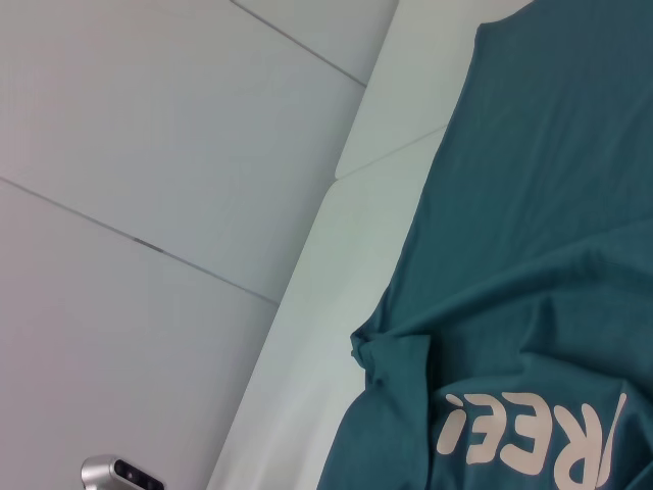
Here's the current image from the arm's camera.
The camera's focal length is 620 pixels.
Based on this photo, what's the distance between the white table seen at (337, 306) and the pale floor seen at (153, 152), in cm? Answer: Best guess: 38.9 cm.
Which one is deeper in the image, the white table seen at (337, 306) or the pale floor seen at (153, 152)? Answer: I think the pale floor.
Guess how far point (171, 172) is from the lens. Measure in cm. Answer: Depth: 93.5 cm.
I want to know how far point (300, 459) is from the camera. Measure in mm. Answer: The depth is 653 mm.
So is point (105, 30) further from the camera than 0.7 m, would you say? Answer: Yes
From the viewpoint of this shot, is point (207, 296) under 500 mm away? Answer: No
